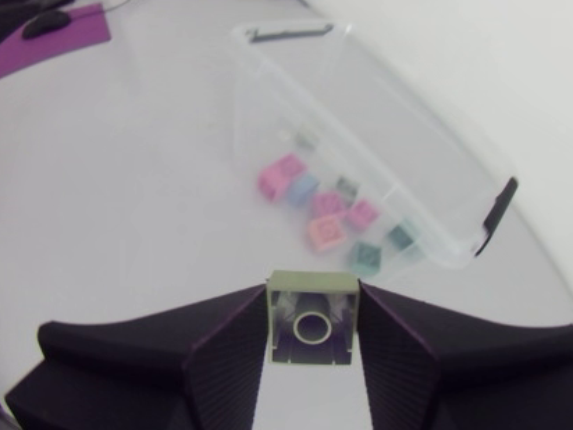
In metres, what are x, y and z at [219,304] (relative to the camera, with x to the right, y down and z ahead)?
(-0.017, 0.022, 0.076)

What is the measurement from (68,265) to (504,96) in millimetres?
729

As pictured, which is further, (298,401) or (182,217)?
(182,217)

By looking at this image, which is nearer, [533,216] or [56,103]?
[56,103]

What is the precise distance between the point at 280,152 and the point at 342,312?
0.945 ft

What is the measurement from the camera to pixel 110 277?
280mm

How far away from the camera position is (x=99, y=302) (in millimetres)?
264

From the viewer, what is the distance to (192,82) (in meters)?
0.464

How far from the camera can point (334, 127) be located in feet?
0.684

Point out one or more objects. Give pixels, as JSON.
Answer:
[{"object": "container", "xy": [434, 162]}]

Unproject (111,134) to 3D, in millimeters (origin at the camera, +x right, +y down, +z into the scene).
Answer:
(-238, -106, 371)

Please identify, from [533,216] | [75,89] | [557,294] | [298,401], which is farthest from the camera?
[533,216]

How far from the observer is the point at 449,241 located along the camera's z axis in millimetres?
184

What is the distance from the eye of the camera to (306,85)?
1.262 ft

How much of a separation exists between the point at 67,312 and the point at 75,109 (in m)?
0.297

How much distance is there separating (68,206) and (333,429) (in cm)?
36.8

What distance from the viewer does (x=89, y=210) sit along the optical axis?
1.013 feet

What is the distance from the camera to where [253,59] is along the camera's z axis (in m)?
0.236
